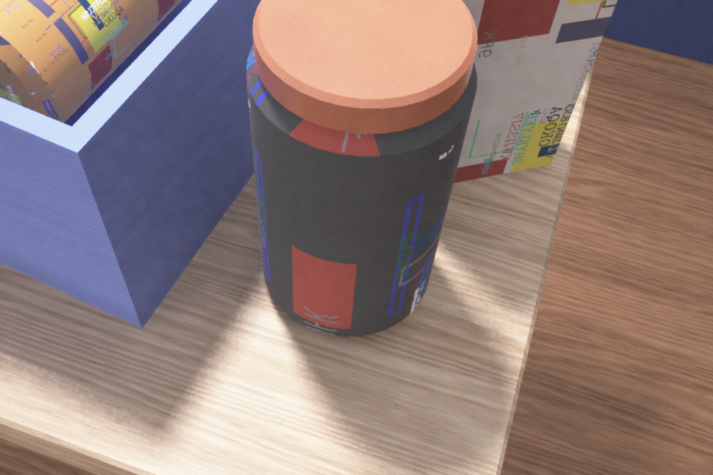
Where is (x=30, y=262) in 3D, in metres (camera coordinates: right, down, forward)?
(-0.147, 0.011, 0.343)

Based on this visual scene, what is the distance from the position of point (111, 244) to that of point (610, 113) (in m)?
1.66

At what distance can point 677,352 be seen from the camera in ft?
4.66

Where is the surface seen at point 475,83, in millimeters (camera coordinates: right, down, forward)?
(41, -53, 263)

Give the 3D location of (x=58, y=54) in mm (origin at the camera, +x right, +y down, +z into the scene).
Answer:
(-140, -86, 359)

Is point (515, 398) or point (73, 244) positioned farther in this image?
point (515, 398)

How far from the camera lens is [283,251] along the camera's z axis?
30.5cm

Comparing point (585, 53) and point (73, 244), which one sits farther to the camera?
point (585, 53)

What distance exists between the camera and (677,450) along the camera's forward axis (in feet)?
4.30

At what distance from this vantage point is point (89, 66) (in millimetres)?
378

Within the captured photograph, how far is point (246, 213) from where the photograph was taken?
1.266 feet

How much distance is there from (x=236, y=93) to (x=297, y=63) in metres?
0.11

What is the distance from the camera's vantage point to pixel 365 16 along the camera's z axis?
0.821 feet

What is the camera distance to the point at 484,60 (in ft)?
1.10

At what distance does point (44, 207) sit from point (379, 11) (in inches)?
5.80

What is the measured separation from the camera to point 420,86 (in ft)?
0.76

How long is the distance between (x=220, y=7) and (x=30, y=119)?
8.8 centimetres

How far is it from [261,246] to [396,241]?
7.5 centimetres

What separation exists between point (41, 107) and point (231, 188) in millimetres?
97

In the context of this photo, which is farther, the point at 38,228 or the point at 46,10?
the point at 46,10

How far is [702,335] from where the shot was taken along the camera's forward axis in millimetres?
1445
